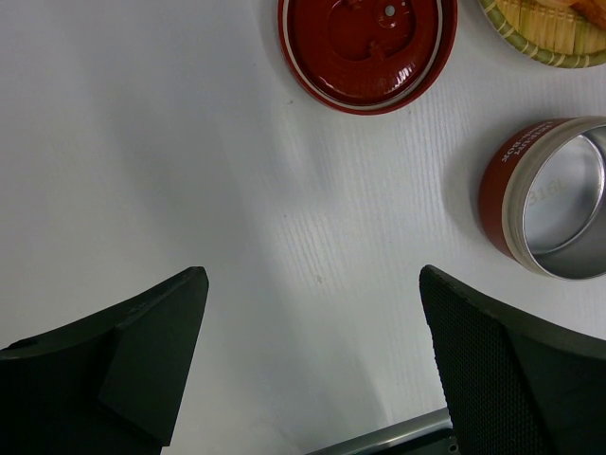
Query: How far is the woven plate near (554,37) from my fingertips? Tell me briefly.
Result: Estimated at 0.248 m.
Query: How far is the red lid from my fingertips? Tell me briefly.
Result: Estimated at 0.173 m.
